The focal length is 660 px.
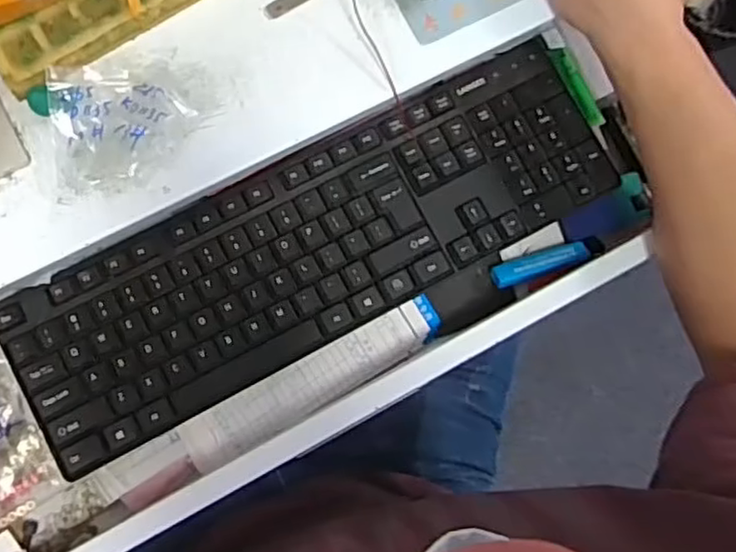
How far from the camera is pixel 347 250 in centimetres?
44.7

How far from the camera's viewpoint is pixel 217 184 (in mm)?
392

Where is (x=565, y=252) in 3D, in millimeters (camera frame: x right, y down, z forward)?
(137, -18, 505)

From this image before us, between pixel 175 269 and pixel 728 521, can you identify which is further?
pixel 175 269

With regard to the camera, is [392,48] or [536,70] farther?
[536,70]

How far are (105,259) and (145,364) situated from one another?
0.238ft

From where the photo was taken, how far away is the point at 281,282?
1.417 ft

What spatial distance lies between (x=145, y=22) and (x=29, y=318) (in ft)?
0.650

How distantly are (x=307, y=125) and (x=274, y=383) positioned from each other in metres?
0.172

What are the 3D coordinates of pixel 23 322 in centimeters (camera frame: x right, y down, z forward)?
(-21.9, 3.0, 39.0)

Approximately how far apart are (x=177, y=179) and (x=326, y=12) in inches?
5.60

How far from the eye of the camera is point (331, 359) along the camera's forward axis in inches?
17.98

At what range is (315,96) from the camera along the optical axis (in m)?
0.404

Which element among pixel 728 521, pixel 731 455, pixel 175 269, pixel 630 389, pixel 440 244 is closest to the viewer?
pixel 728 521

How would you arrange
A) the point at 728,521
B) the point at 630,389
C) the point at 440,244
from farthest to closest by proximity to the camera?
the point at 630,389, the point at 440,244, the point at 728,521

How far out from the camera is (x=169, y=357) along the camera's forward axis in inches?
16.12

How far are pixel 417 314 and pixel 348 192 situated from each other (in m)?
0.100

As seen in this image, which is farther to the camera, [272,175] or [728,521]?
[272,175]

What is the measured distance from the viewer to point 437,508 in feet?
1.386

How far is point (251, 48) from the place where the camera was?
1.297ft

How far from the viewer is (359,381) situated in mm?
466

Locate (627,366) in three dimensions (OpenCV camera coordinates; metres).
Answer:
(0.422, 0.149, 1.211)
